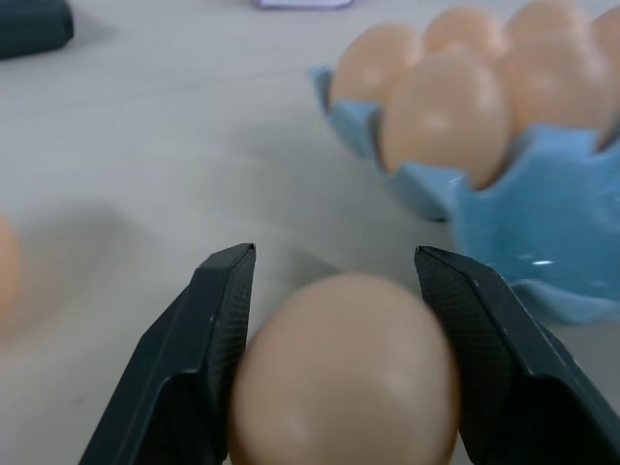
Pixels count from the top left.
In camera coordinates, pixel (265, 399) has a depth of 2.5 in.
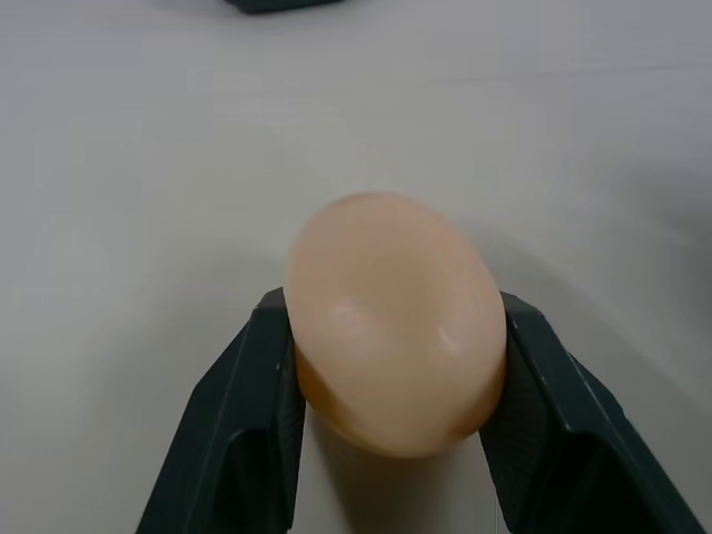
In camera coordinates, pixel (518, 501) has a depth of 2.6 in.
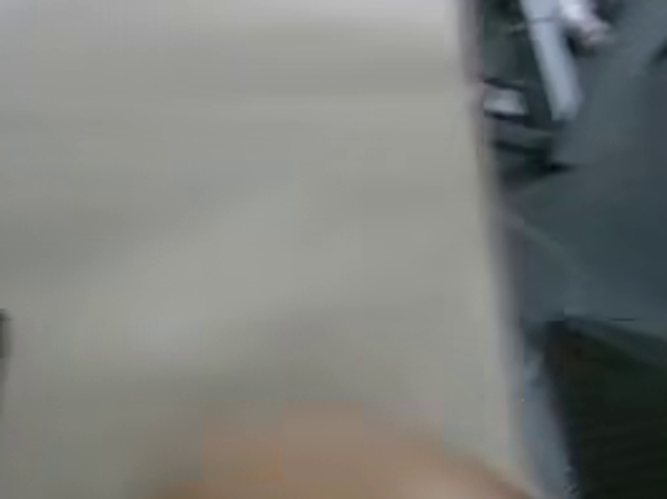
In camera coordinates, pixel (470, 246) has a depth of 7.3 in.
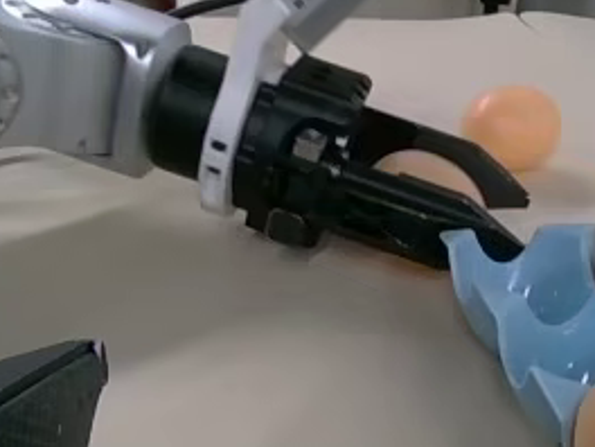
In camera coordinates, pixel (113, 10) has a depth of 13.7 in.
